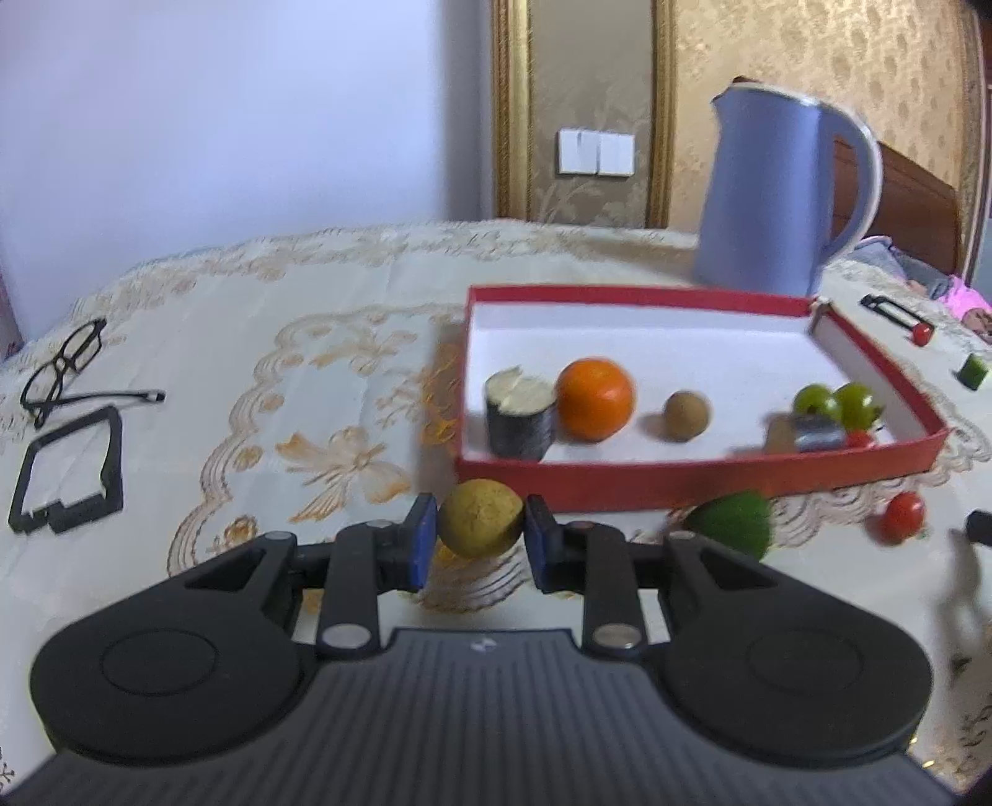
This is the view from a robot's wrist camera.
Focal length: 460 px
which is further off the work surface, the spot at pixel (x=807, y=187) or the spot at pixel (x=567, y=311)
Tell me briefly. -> The one that's higher is the spot at pixel (x=807, y=187).
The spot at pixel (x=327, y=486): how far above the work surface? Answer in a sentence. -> Measured up from the work surface, the spot at pixel (x=327, y=486) is at 0.000 m.
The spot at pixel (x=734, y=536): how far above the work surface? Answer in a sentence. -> Relative to the work surface, the height of the spot at pixel (x=734, y=536) is 0.019 m.
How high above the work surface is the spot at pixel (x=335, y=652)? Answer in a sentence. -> Relative to the work surface, the height of the spot at pixel (x=335, y=652) is 0.091 m.
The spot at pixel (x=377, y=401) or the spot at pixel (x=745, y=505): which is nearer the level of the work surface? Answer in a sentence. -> Of the spot at pixel (x=377, y=401) and the spot at pixel (x=745, y=505), the spot at pixel (x=377, y=401) is lower.
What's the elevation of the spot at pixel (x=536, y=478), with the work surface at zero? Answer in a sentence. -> The spot at pixel (x=536, y=478) is 0.025 m above the work surface.
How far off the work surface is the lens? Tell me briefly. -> The lens's height over the work surface is 0.155 m.
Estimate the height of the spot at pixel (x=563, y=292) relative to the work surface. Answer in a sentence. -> The spot at pixel (x=563, y=292) is 0.029 m above the work surface.
